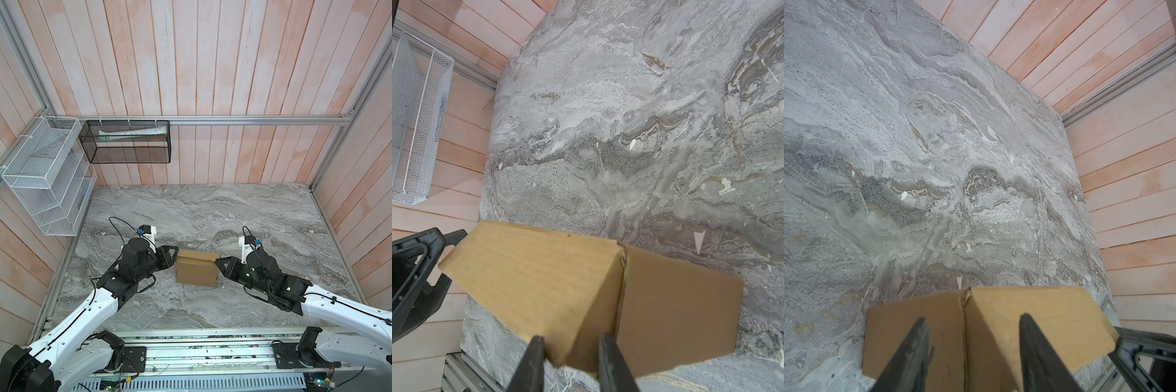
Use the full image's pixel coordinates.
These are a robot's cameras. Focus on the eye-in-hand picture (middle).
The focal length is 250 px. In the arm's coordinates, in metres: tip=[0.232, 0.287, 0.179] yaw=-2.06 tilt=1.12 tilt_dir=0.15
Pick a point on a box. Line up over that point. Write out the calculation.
Box: pixel (677, 307)
Where the gripper would land: (568, 348)
Offset right in the image ≈ 0.012 m
Offset up in the image ≈ 0.012 m
Image right, in the arm's axes = (cos(yaw), sin(yaw)) = (cos(-2.06), sin(-2.06)) = (-0.470, -0.883)
Image up, in the arm's axes = (-sin(yaw), cos(yaw)) = (0.883, -0.470)
Move = offset right × image right + offset up × image up = 0.012 × (-0.470, -0.883) + 0.012 × (0.883, -0.470) = (0.005, -0.016) m
Goal = tip + move = (0.232, 0.287) + (0.005, -0.016) = (0.237, 0.271) m
Length of the move = √(0.005² + (-0.016)²) = 0.017 m
Lined up before moving (within 0.02 m)? 0.017 < 0.02, so yes
